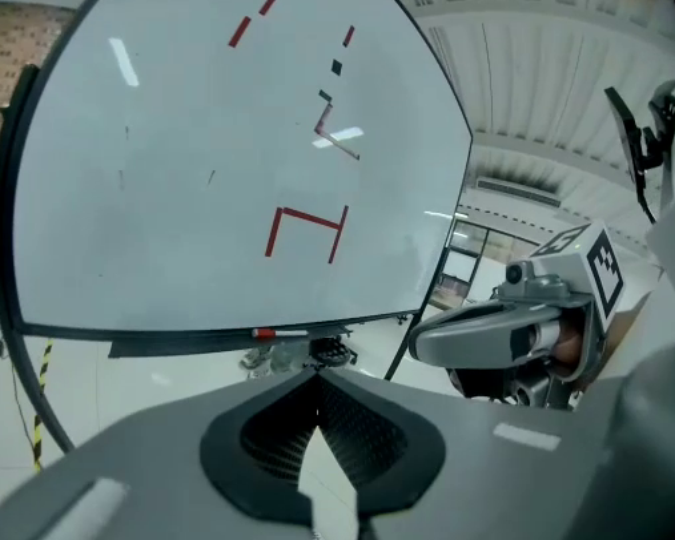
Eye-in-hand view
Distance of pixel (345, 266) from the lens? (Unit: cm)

Approx. 45.3 cm

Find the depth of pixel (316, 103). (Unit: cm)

Approx. 27.6 cm

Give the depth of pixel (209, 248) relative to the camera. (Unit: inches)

Approx. 9.6 in

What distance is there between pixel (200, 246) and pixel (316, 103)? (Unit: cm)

Approx. 29.2 cm

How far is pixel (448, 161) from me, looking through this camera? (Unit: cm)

Approx. 66.9 cm

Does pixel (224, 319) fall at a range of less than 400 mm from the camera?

Yes

